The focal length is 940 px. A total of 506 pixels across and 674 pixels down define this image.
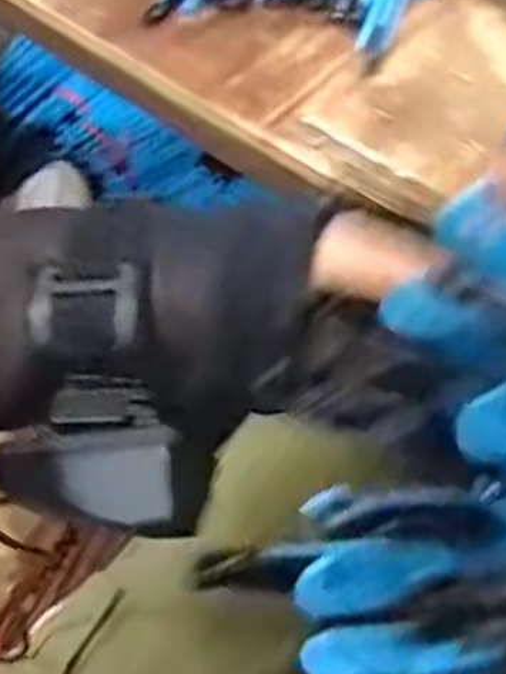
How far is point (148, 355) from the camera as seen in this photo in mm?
289

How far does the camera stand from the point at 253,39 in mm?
610

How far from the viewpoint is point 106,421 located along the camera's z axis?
29.7 centimetres

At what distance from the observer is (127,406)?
29.5cm

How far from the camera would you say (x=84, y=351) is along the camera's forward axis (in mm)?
287

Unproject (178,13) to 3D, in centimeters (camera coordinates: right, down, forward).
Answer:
(-5.1, -22.1, 62.2)

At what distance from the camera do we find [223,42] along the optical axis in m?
0.614

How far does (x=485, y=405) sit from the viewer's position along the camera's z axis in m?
0.164

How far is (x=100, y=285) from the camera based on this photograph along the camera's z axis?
0.933 feet

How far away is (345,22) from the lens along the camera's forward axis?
0.585 metres
